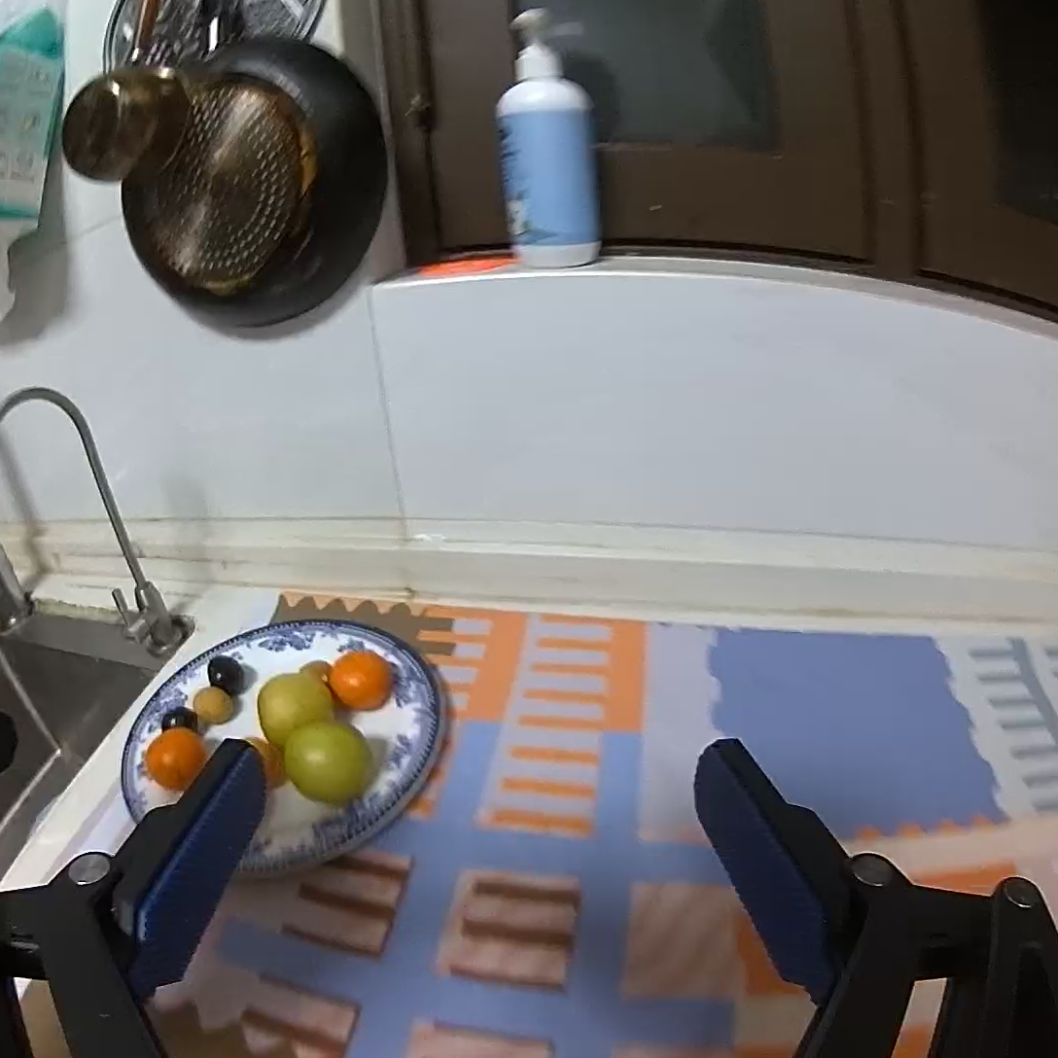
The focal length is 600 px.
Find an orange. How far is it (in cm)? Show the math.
Pixel: (361, 679)
Opposite edges: (329, 680), (393, 680)
Size in pixels = 393 - 329 = 64 px
True size: about 4.1 cm
Distance = focal length * true size / size in pixels = 600 * 4.1 / 64 = 38.4 cm
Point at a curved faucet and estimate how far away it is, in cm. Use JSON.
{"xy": [156, 626], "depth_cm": 47.3}
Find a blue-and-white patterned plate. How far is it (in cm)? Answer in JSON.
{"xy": [301, 832], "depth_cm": 29.2}
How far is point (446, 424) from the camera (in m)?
0.423
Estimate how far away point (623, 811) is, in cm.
29.8
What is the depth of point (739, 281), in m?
0.320
